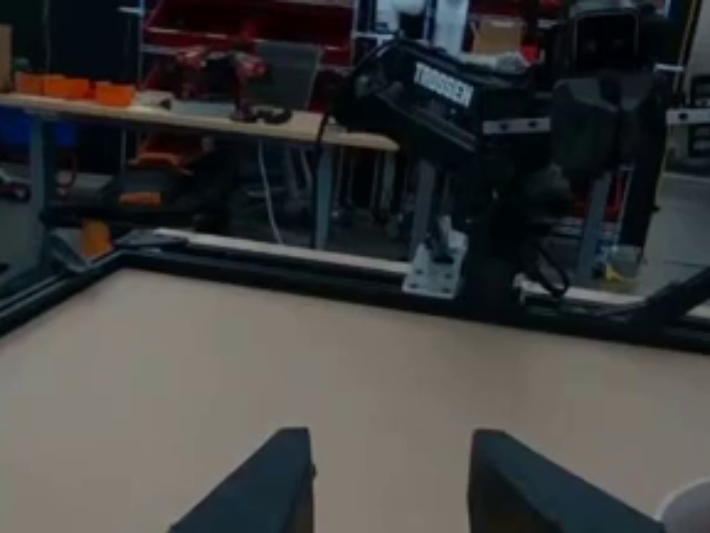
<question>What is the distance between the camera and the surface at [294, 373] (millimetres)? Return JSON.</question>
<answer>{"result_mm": 591}</answer>
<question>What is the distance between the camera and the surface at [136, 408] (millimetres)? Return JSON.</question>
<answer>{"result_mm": 511}</answer>
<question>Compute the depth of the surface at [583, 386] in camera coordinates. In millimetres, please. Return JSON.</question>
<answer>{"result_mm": 619}</answer>
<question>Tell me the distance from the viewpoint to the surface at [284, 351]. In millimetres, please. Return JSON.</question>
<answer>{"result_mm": 627}</answer>
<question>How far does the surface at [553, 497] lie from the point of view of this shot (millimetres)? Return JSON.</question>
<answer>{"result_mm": 83}</answer>
